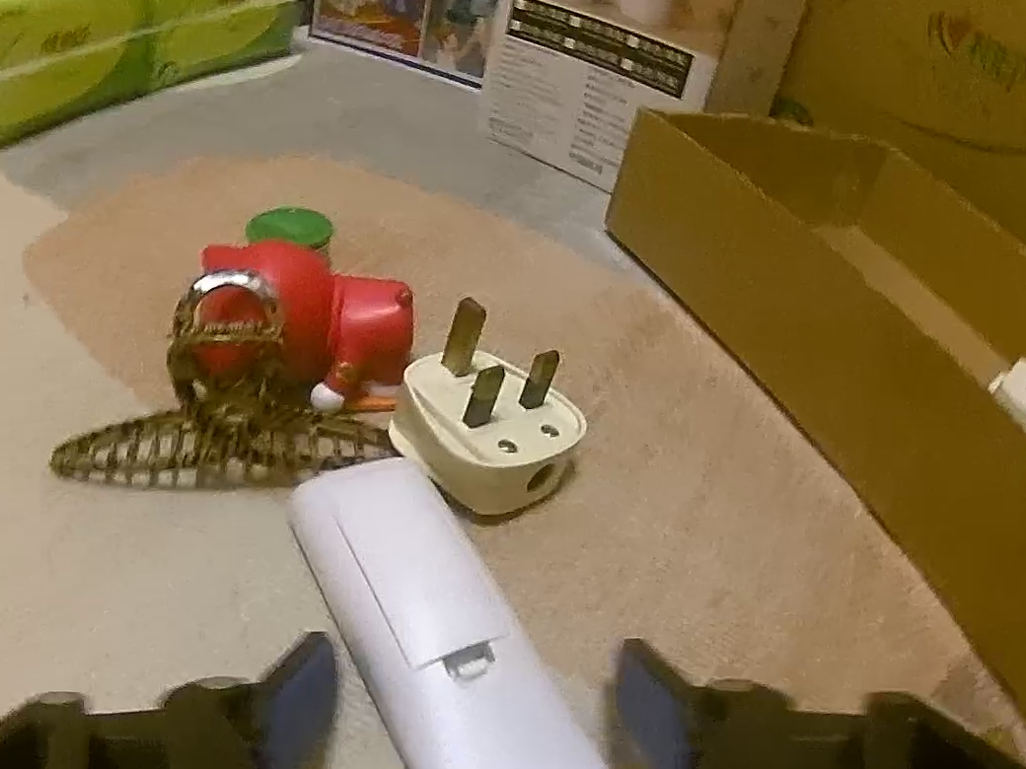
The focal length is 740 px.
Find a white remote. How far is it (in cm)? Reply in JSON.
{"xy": [500, 762], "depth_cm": 14.1}
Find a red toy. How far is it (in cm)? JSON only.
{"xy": [347, 330], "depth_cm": 21.0}
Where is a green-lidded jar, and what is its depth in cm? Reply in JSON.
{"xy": [281, 219], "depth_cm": 23.8}
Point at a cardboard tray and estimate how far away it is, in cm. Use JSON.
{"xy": [851, 282], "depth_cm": 21.8}
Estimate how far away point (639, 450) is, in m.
0.235
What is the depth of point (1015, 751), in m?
0.174
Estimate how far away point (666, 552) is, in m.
0.208
